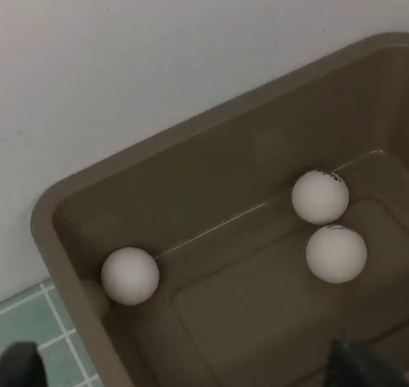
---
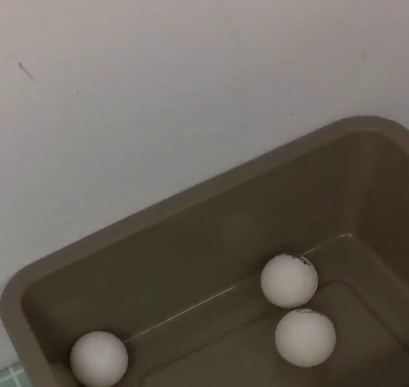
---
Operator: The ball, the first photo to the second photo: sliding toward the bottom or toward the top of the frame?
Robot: Toward the bottom
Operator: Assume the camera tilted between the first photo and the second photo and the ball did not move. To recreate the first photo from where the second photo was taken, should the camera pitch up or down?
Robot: Down
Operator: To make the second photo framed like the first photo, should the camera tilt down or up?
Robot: Down
